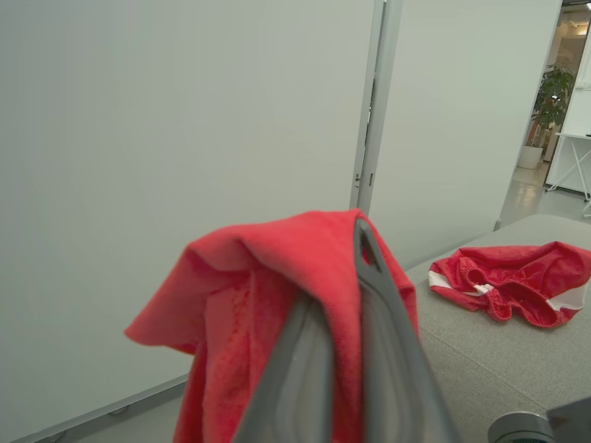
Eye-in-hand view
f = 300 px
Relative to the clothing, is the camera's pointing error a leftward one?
Yes
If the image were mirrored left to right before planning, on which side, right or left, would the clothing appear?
Left
